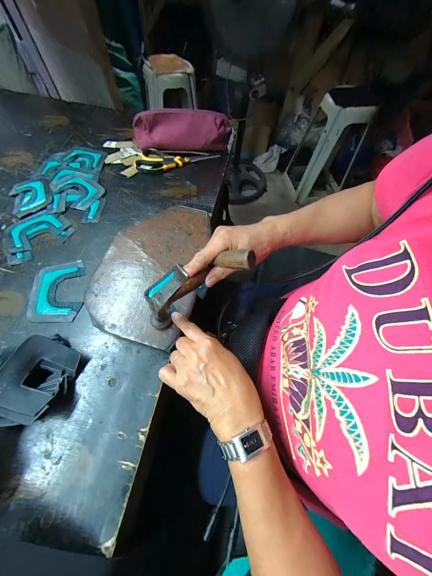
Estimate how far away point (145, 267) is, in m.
0.36
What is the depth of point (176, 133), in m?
0.49
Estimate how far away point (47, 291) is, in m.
0.35
